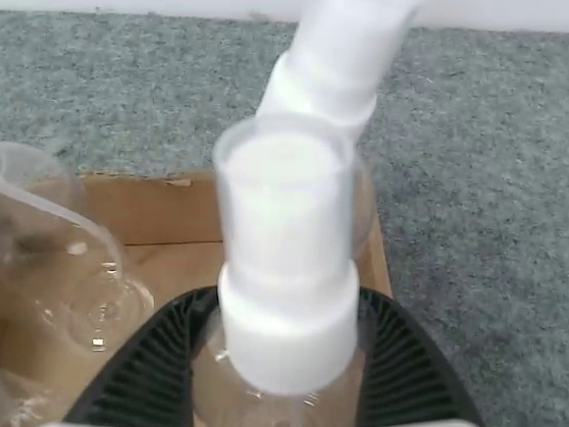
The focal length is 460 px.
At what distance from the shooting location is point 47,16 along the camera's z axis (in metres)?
0.304

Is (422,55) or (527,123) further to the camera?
(422,55)

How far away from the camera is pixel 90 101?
0.871ft

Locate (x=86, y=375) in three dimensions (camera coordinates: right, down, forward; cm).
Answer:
(-7.9, 6.4, 18.7)

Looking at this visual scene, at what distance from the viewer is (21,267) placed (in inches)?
8.04

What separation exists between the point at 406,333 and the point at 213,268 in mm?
124

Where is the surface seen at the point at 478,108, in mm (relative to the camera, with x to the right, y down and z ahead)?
(115, -62, 269)

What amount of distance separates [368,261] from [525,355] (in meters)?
0.088

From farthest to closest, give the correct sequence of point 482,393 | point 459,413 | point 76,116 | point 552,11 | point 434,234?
point 552,11 → point 76,116 → point 434,234 → point 482,393 → point 459,413

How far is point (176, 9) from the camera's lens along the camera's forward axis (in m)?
0.303

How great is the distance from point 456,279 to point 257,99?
0.490 ft

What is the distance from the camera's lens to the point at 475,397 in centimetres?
18.4

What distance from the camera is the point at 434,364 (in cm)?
9.0

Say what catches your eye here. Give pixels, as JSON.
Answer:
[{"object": "capped bottle", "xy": [287, 200]}]

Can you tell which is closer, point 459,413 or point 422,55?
point 459,413

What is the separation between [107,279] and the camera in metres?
0.205

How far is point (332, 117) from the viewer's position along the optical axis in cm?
10.3
